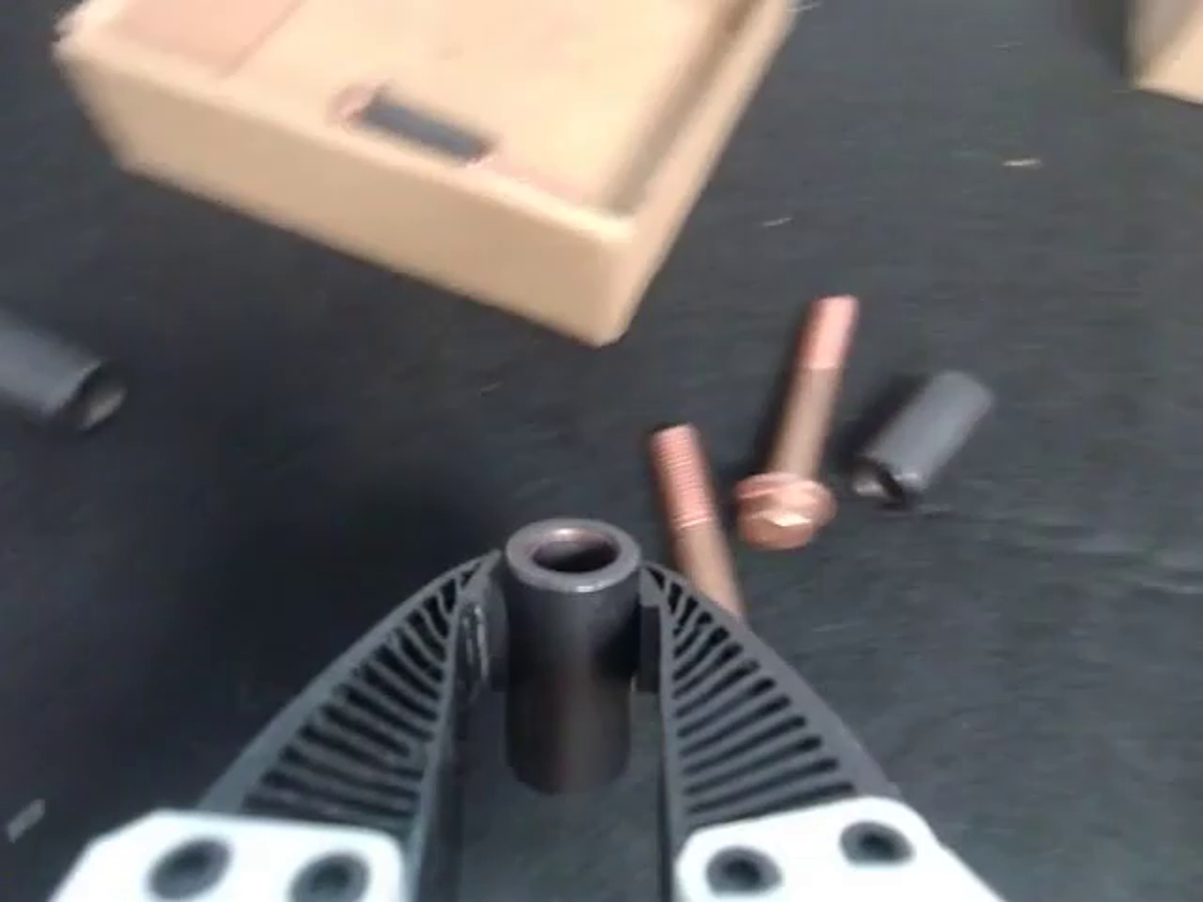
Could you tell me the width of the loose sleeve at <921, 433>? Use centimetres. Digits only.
1.9
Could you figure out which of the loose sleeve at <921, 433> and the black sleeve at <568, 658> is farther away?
loose sleeve
